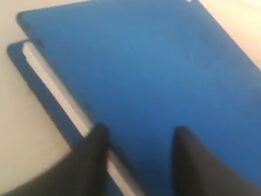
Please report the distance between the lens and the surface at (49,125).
15.7 centimeters.
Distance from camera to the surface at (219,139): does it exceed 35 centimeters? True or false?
False.
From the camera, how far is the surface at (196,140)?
10.2 centimeters.
